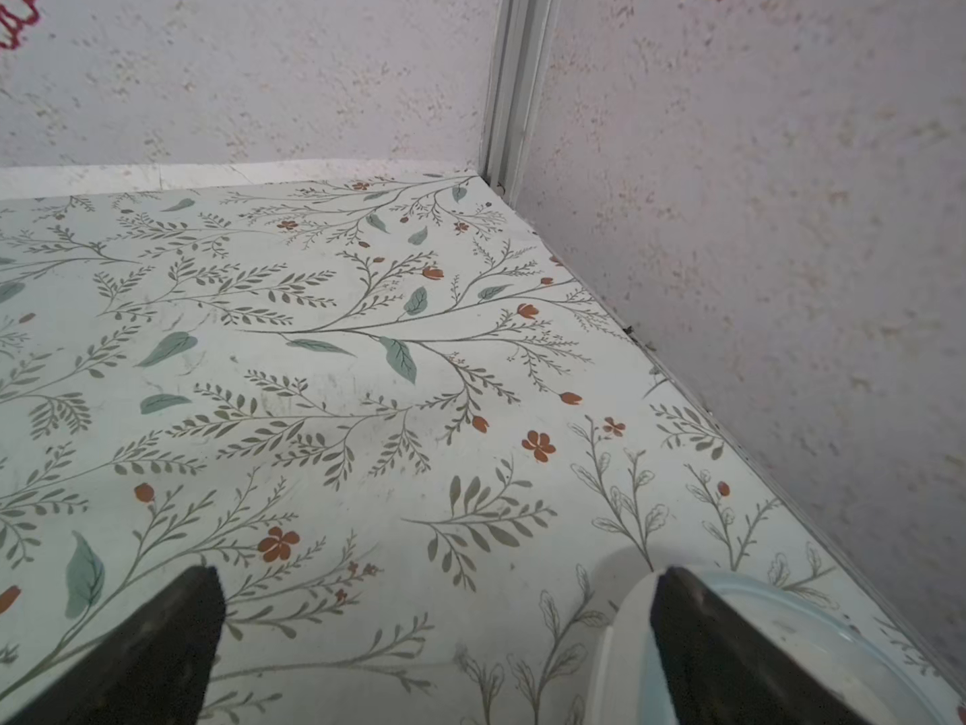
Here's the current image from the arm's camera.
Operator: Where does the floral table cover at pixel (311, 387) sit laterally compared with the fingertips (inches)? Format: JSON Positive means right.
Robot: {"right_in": -2.8}
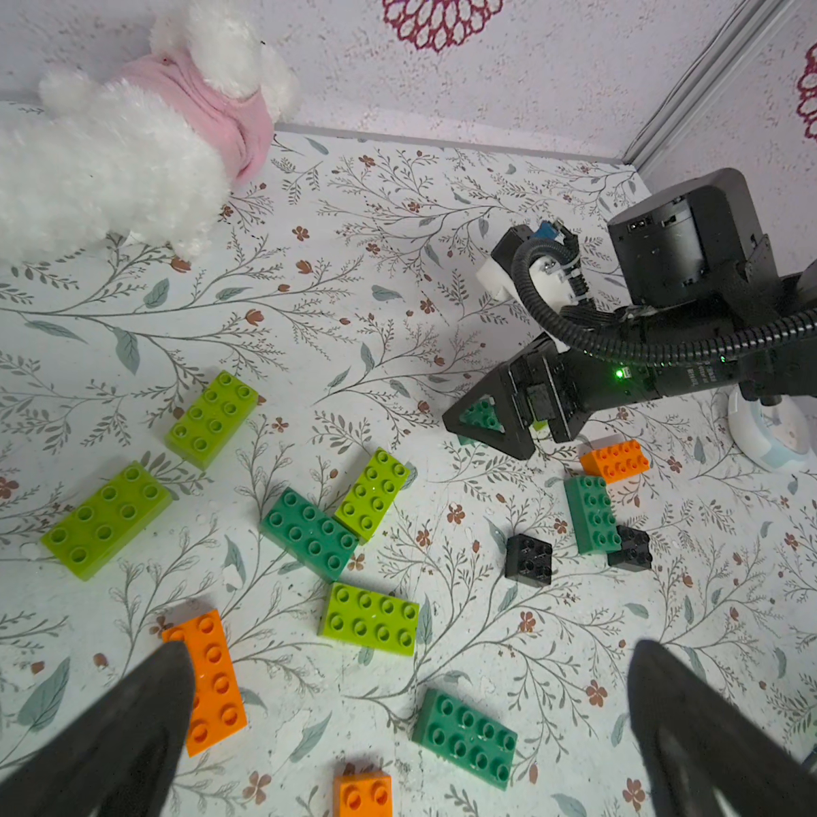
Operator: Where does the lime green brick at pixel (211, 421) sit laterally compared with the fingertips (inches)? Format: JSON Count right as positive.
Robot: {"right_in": -5.7}
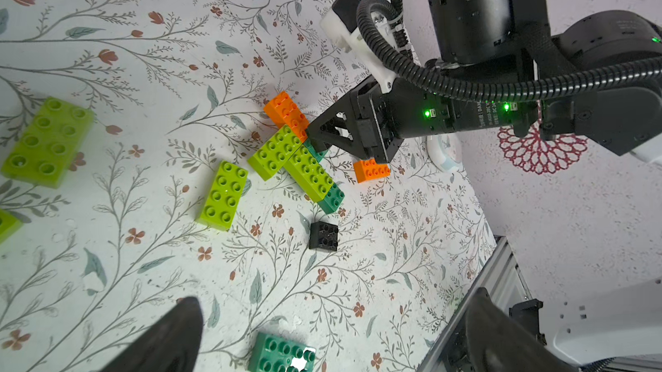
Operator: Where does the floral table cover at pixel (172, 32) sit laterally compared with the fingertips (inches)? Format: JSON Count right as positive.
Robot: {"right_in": -7.8}
